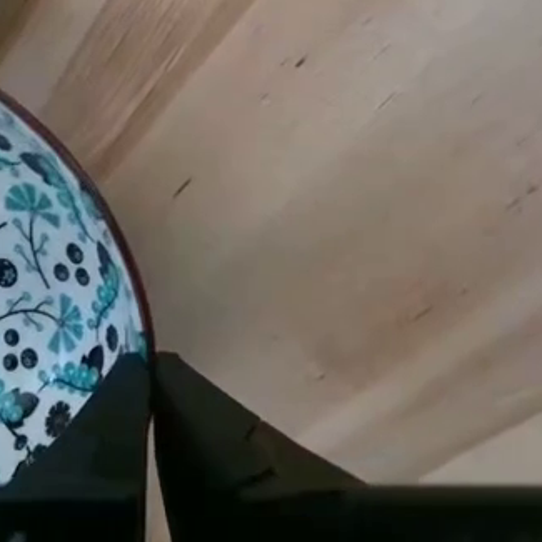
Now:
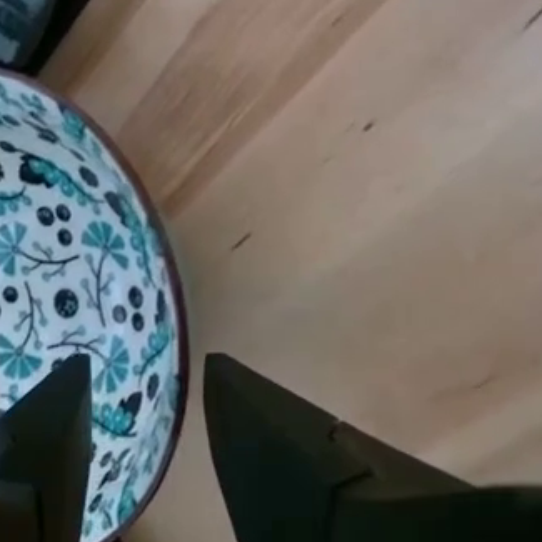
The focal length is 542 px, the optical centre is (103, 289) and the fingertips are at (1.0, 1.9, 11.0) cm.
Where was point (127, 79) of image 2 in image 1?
[63, 26]
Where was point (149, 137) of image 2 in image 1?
[86, 87]
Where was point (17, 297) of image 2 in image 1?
out of view
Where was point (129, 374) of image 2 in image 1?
[85, 329]
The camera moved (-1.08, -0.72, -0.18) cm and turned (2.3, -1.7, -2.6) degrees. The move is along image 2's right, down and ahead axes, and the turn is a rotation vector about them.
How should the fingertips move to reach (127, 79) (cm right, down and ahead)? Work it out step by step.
Same point in image 1: (63, 26)
Lens distortion: small
Corrected for the turn = (63, 26) rotated by (-2.3, 1.7, 2.6) degrees = (91, 52)
Disparity in x = 91 − 127 = -36 px
Pixels from centre = 91 − 103 = -12 px
Depth = (focal length × move right − pixels from centre × move ahead) ÷ disparity = (542 × (-1.08) − (-12) × (-0.18)) ÷ (-36) = (-585.36 − 2.16) ÷ (-36) = -587.52 ÷ (-36) = 16.3 cm
Right of the camera = (x − centre x) × depth ÷ focal length = (127 − 103) × 16.3 ÷ 542 = 0.7 cm
Down from the camera = (y − centre y) × depth ÷ focal length = (79 − 289) × 16.3 ÷ 542 = -6.3 cm
From the fingertips = (right, down, depth) − fingertips = (0.7, -6.3, 16.3) − (1.0, 1.9, 11.0) = (-0.3, -8.2, 5.3) cm
Is that point where the fingertips would close? no
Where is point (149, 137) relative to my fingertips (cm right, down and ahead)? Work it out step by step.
Same point in image 1: (86, 87)
Lens distortion: small
Corrected for the turn = (86, 87) rotated by (-2.3, 1.7, 2.6) degrees = (111, 111)
Disparity in x = 111 − 149 = -38 px
Pixels from centre = 111 − 103 = 8 px
Depth = (focal length × move right − pixels from centre × move ahead) ÷ disparity = (542 × (-1.08) − 8 × (-0.18)) ÷ (-38) = (-585.36 − (-1.44)) ÷ (-38) = -583.92 ÷ (-38) = 15.4 cm
Right of the camera = (x − centre x) × depth ÷ focal length = (149 − 103) × 15.4 ÷ 542 = 1.3 cm
Down from the camera = (y − centre y) × depth ÷ focal length = (137 − 289) × 15.4 ÷ 542 = -4.3 cm
From the fingertips = (right, down, depth) − fingertips = (1.3, -4.3, 15.4) − (1.0, 1.9, 11.0) = (0.3, -6.2, 4.4) cm
Is that point where the fingertips would close? no
